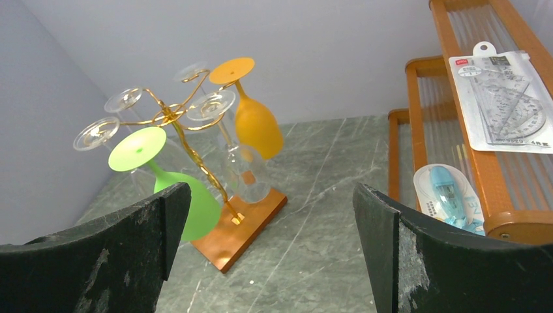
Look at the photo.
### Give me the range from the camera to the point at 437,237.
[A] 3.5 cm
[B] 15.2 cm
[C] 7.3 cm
C

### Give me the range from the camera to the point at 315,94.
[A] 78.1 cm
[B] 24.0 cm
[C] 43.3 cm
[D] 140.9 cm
A

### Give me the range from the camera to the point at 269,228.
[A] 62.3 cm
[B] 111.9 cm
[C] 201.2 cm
A

